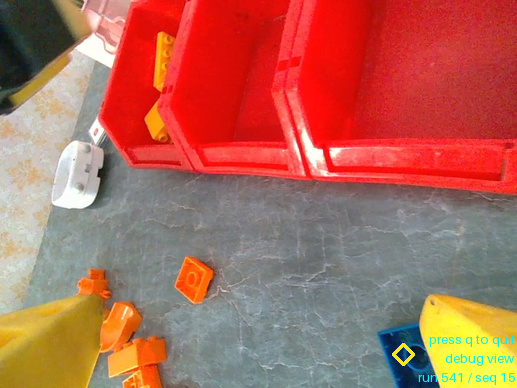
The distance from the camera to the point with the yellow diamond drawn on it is 17.2 cm.
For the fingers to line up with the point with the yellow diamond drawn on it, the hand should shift 7.7 cm to the right.
